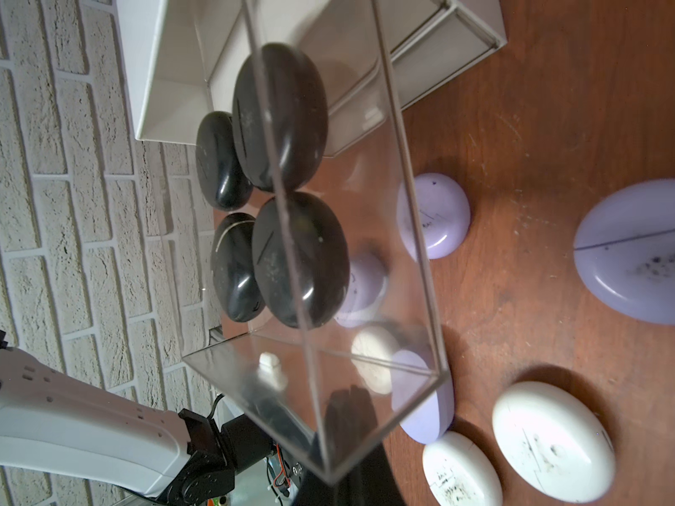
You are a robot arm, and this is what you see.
does the point at x=25, y=384 sit closer to the lens than the point at x=464, y=402 does nope
does the point at x=60, y=462 sit closer to the lens than the point at x=571, y=53 does nope
does the point at x=495, y=74 sit closer to the lens than the point at x=183, y=343 does yep
Need depth of the point at x=467, y=172 from the camera. No need to be exact. Tell me briefly. Roughly 16 cm from the viewpoint.
Find the real distance, not the image one, between the point at x=464, y=402 and the point at x=25, y=384. No need to be exact. Tell me briefly. roughly 35 cm
What's the straight distance from the point at x=467, y=172 over to the point at x=495, y=74? No need to be exact. Tell me briefly. I'd say 5 cm.
